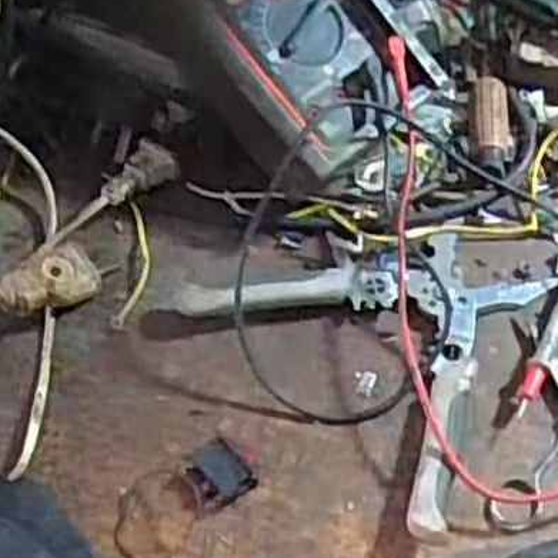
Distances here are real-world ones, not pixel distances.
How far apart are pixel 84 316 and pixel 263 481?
5.30 inches

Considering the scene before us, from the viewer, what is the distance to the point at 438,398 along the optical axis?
48.3 cm

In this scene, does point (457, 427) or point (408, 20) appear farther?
point (408, 20)

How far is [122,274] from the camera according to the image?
1.803 feet

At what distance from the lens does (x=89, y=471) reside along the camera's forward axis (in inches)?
19.19

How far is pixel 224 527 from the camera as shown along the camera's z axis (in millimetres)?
469

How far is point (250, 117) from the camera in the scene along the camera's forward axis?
1.804 ft

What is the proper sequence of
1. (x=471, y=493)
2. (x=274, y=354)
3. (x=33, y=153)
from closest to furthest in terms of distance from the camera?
(x=471, y=493), (x=274, y=354), (x=33, y=153)

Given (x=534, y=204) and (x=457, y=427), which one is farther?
(x=534, y=204)

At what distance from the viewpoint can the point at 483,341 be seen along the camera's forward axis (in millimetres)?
515

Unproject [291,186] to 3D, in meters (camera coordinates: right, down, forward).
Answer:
(0.007, -0.051, 0.564)

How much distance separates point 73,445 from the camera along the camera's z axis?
49.6 cm

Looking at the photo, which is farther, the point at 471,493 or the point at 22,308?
the point at 22,308

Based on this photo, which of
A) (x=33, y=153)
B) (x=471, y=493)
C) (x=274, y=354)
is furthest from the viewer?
(x=33, y=153)

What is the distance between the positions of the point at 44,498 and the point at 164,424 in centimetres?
6.6

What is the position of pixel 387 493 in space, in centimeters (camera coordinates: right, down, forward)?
(5.1, 10.2, 47.4)

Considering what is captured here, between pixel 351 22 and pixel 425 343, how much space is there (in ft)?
0.63

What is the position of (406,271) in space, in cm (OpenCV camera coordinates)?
(6.7, -0.4, 53.1)

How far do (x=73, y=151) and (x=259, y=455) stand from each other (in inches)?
9.01

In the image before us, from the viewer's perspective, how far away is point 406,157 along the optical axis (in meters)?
0.57

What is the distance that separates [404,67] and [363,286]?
12.6 cm

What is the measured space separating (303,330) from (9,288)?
0.15 m

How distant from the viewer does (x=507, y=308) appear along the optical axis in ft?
1.73
